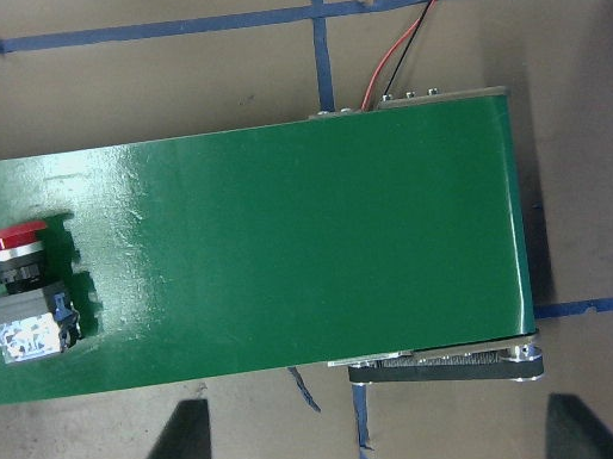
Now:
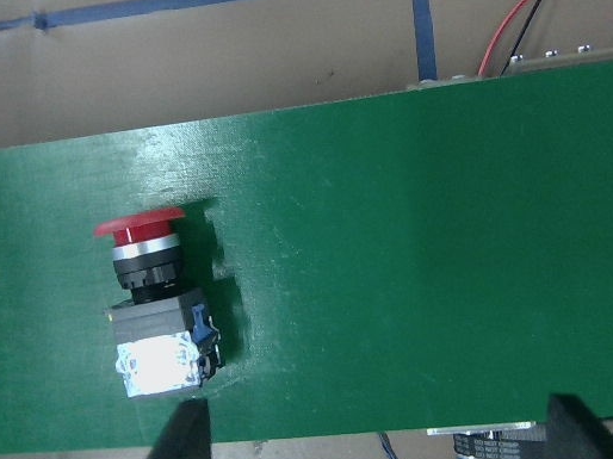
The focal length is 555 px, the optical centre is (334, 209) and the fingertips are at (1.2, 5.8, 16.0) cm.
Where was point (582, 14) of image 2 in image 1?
[440, 56]
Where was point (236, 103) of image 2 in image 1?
[169, 121]
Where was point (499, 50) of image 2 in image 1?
[379, 82]
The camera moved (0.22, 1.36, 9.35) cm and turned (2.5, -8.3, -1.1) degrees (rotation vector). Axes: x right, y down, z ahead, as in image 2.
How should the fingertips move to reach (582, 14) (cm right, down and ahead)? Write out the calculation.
Match in image 1: (440, 56)
Lens distortion: small
Without the rotation = (440, 56) rotated by (-2.5, 8.3, 1.1) degrees = (527, 79)
Disparity in y = 79 - 14 = 65 px
Pixels from centre = 79 - 209 = -130 px
Depth = (focal length × move down - pixels from centre × move ahead) / disparity = (555 × 1.36 - (-130) × 9.35) / 65 = (754.8 - (-1215.5)) / 65 = 1970.3 / 65 = 30.3 cm
Right of the camera = (x - centre x) × depth / focal length = (582 - 334) × 30.3 / 555 = 13.5 cm
Down from the camera = (y - centre y) × depth / focal length = (14 - 209) × 30.3 / 555 = -10.6 cm
From the fingertips = (right, down, depth) - fingertips = (13.5, -10.6, 30.3) - (1.2, 5.8, 16.0) = (12.3, -16.4, 14.3) cm
Would closing now pinch that exact spot? no
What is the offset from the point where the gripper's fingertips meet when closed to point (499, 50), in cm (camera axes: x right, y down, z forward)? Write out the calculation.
Match in image 1: (379, 82)
Lens distortion: small
Without the rotation = (379, 82) rotated by (-2.5, 8.3, 1.1) degrees = (463, 106)
Disparity in y = 106 - 50 = 56 px
Pixels from centre = 106 - 209 = -103 px
Depth = (focal length × move down - pixels from centre × move ahead) / disparity = (555 × 1.36 - (-103) × 9.35) / 56 = (754.8 - (-963.05)) / 56 = 1717.85 / 56 = 30.7 cm
Right of the camera = (x - centre x) × depth / focal length = (499 - 334) × 30.7 / 555 = 9.1 cm
Down from the camera = (y - centre y) × depth / focal length = (50 - 209) × 30.7 / 555 = -8.8 cm
From the fingertips = (right, down, depth) - fingertips = (9.1, -8.8, 30.7) - (1.2, 5.8, 16.0) = (7.9, -14.6, 14.7) cm
Would closing now pinch that exact spot? no
